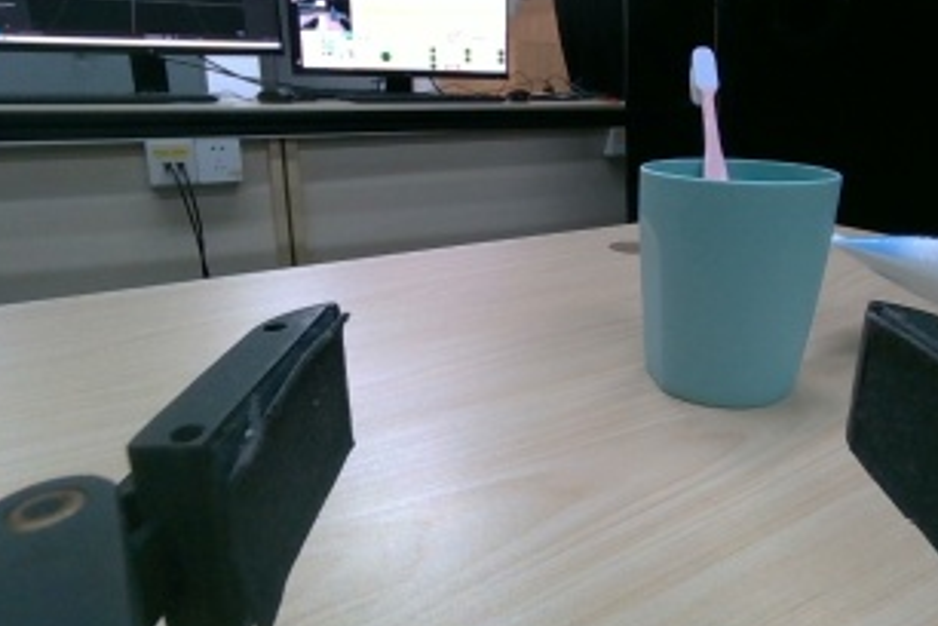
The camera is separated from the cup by 27.2 centimeters.
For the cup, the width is 7.5 centimeters.
